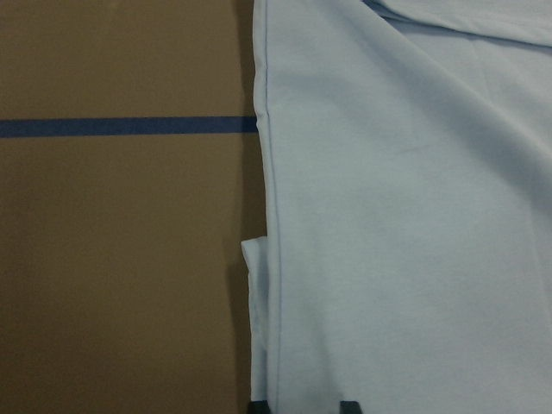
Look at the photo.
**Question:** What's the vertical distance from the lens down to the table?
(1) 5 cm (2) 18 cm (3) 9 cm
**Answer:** 2

